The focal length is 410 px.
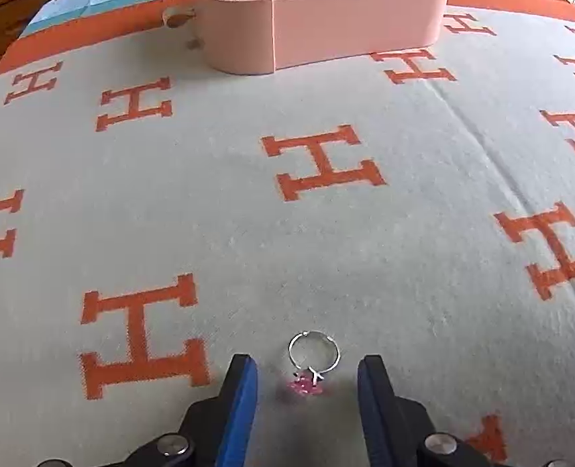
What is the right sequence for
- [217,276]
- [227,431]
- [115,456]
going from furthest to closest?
[217,276] > [115,456] > [227,431]

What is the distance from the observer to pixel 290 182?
179mm

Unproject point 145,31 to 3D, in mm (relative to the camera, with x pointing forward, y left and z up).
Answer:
(288, 114, 162)

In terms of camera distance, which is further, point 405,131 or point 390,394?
point 405,131

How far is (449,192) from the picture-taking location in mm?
174

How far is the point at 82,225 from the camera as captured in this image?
168 millimetres

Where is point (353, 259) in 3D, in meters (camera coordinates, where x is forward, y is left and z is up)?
(0.153, -0.025, -0.010)

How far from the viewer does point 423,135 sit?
0.198 meters

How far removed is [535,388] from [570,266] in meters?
0.062

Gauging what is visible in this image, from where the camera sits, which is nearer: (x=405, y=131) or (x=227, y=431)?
(x=227, y=431)

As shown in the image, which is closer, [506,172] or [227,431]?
[227,431]

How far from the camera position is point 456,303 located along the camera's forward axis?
0.461 ft

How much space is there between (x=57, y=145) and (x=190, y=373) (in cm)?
15.8

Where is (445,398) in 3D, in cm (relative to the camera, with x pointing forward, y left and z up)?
(11.9, -5.1, -5.4)

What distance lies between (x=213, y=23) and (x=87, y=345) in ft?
0.604

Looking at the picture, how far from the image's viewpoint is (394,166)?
7.24 inches

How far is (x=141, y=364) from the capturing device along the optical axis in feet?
0.427

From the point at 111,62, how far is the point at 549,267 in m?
0.296

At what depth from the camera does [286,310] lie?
0.141 meters

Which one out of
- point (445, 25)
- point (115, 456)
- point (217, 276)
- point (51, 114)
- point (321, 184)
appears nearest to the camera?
point (115, 456)

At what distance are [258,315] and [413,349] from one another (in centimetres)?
5.5

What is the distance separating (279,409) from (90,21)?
1.230ft

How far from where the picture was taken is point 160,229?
16.5 centimetres
